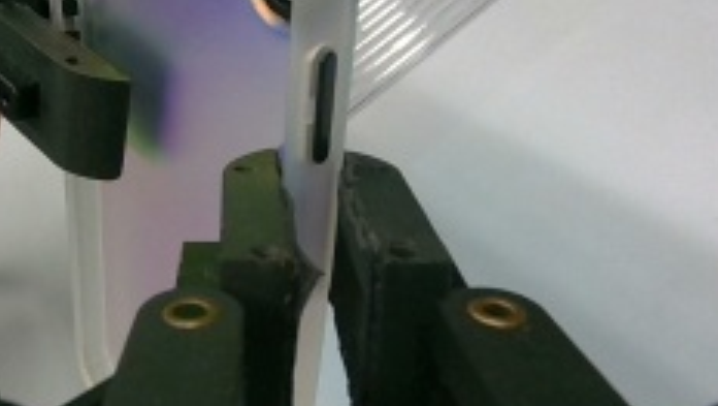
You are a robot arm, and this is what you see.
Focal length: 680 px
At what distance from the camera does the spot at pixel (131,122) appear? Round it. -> 15 cm.
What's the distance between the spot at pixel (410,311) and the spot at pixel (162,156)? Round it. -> 9 cm.
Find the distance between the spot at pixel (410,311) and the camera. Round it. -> 8 cm.
